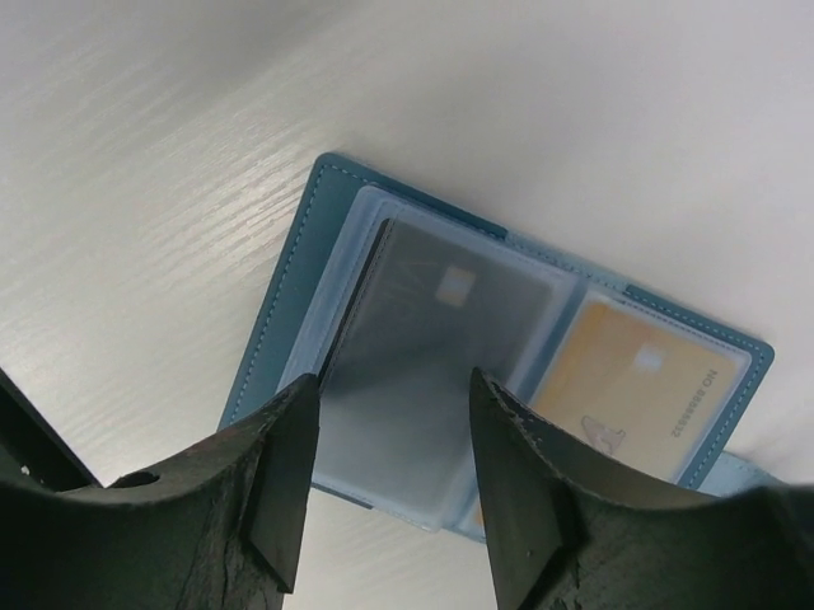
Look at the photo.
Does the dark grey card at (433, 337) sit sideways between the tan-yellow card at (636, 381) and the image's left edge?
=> yes
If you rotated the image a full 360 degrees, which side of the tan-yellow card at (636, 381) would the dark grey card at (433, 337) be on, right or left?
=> left
